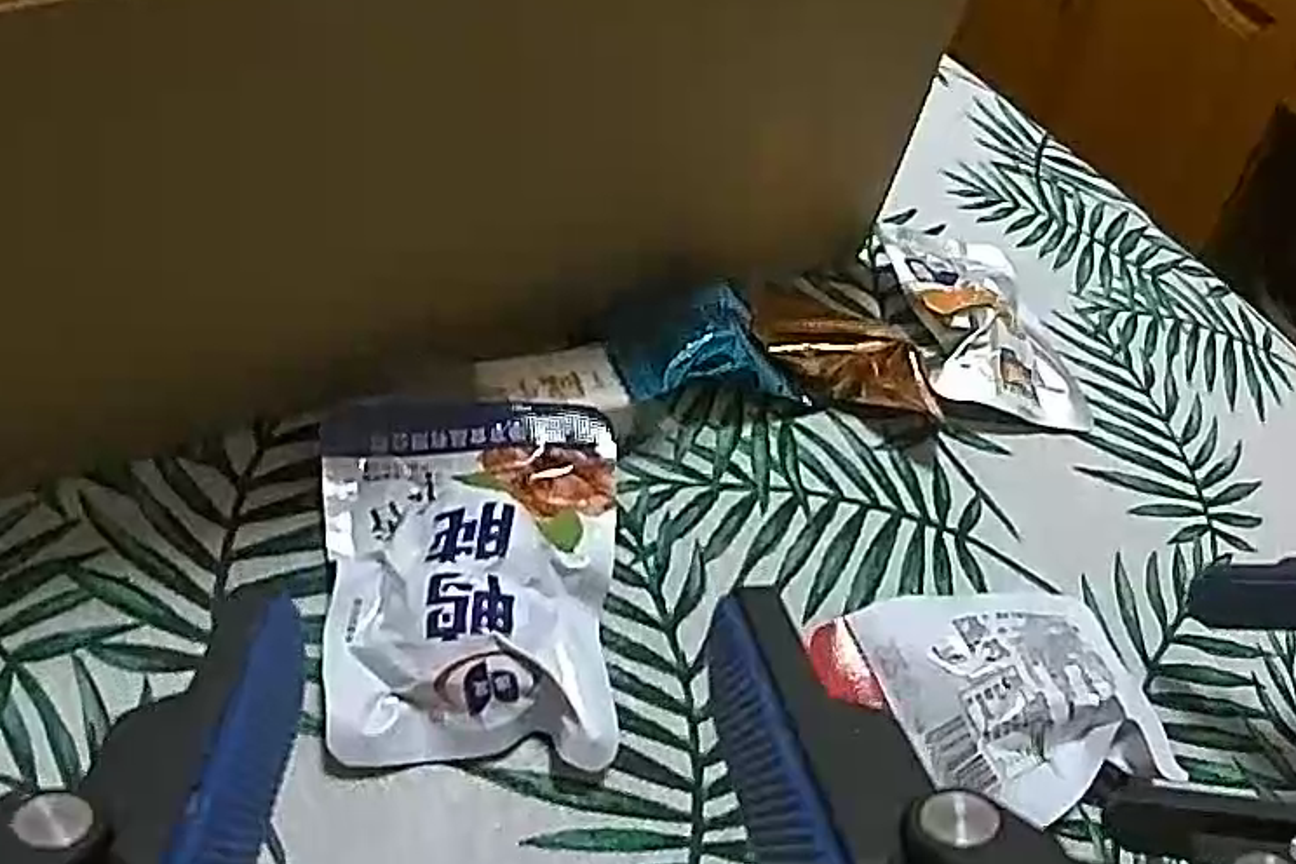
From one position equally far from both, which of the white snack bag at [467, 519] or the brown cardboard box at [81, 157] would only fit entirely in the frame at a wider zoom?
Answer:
the brown cardboard box
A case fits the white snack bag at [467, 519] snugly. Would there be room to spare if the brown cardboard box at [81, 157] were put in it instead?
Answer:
no
